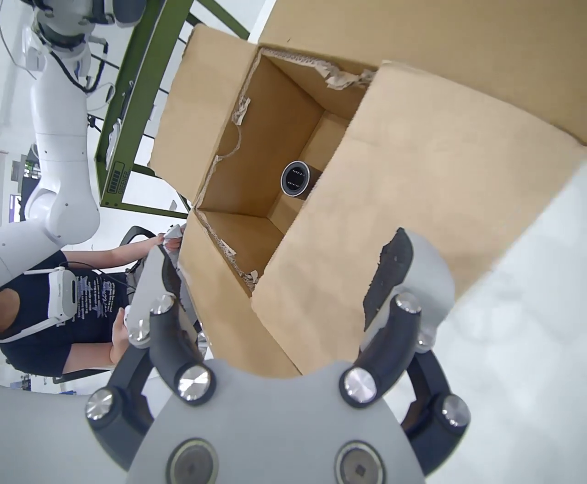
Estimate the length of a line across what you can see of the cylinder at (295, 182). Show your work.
Physical span ≈ 5.1 cm
Edges: (288, 196), (307, 163)
Span in the image = sqrt((307 - 288)^2 + (196 - 163)^2) = 38 px
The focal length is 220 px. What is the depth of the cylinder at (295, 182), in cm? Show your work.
Depth = focal length * physical span / span in the image = 220 * 5.1 / 38 = 29.5 cm
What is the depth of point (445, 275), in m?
0.08
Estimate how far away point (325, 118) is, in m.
0.36
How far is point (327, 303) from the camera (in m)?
0.17
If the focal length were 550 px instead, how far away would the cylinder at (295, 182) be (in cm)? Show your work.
Depth = focal length * physical span / span in the image = 550 * 5.1 / 38 = 73.8 cm
